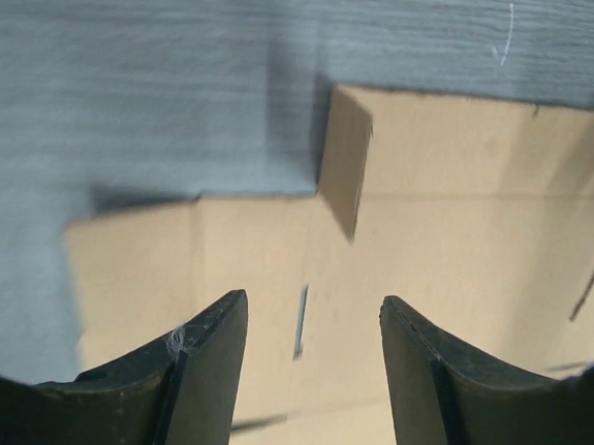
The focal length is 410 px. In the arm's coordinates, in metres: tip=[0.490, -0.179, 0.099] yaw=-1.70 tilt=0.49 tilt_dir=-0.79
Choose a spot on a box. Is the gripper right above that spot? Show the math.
Box: at (481, 211)
Spot straight below the gripper: (263, 209)
Offset right in the picture ≈ 0.144 m
Offset up in the picture ≈ -0.018 m
Picture right, in the arm's axes = (cos(yaw), sin(yaw)) = (cos(-1.70), sin(-1.70)) = (-0.129, -0.992)
Picture up, in the arm's axes = (-sin(yaw), cos(yaw)) = (0.992, -0.129)
Move = offset right · picture right + offset up · picture up = 0.144 · (-0.129, -0.992) + (-0.018) · (0.992, -0.129) = (-0.036, -0.141) m
New position = tip + move = (0.490, -0.179) + (-0.036, -0.141) = (0.454, -0.320) m
Length of the move = √((-0.036)² + (-0.141)²) = 0.146 m
Lined up (within 0.02 m)? 0.146 ≥ 0.02, so no
